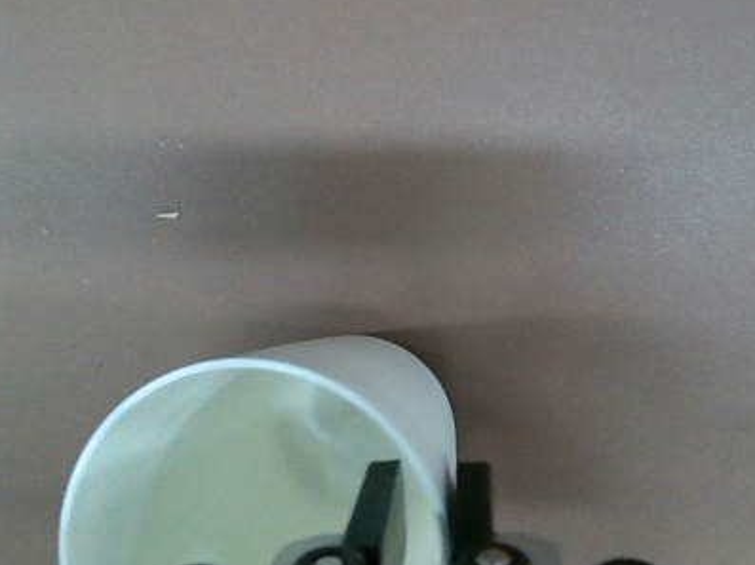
tcp to the cup at (236, 505) along the approach axis, how far
Round it.
=> 2 cm.
which way to nudge the arm for the cup at (236, 505), left or right
=> Left.
